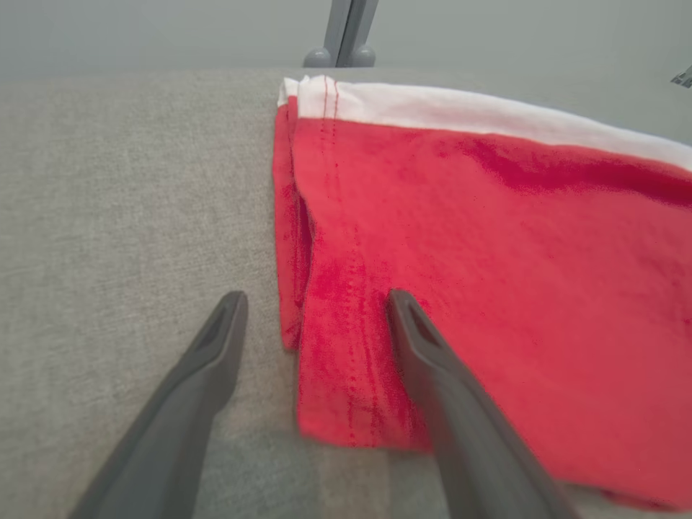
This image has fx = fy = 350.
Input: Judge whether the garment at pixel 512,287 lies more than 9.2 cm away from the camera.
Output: Yes.
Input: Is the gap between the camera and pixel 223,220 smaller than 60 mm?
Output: No.
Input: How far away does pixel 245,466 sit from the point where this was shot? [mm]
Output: 83
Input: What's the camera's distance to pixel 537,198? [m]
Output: 0.148
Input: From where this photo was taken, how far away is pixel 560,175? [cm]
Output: 15.2
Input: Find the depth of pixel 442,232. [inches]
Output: 5.0
